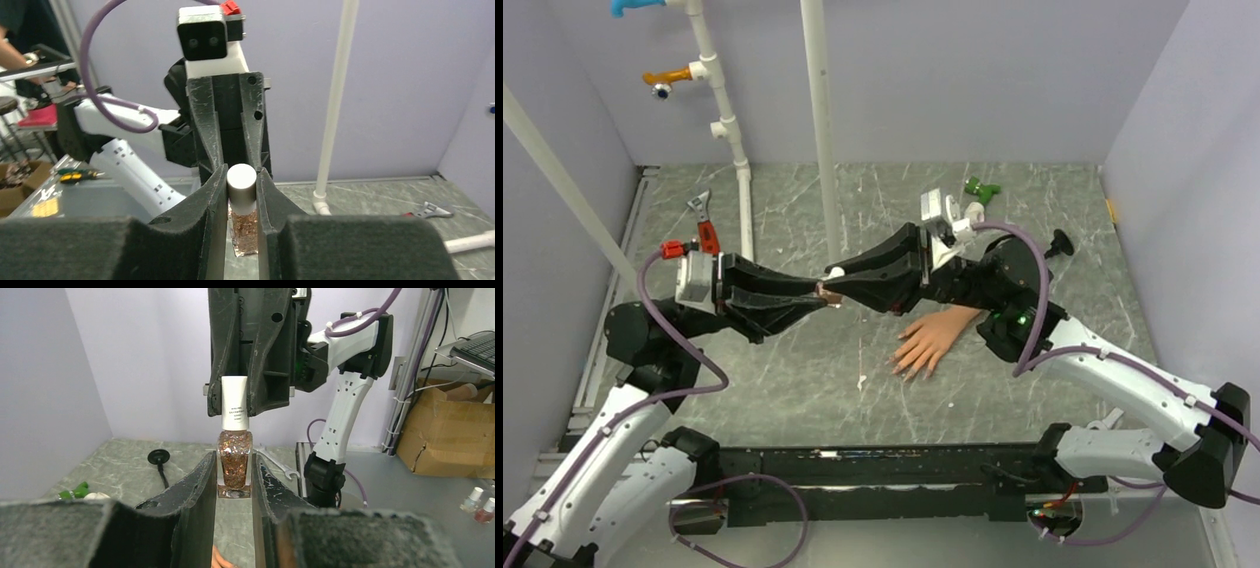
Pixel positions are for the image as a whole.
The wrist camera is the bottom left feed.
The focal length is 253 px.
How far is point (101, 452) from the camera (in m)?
0.876
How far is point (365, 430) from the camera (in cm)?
84.3
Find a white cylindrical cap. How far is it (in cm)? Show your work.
Pixel: (235, 403)
Opposite edges: (235, 376), (235, 430)
Apparent size = 430 - 376 = 54 px
Physical size ~ 2.9 cm
Depth = focal length * physical size / apparent size = 253 * 2.9 / 54 = 13.6 cm
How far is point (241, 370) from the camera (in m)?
0.194
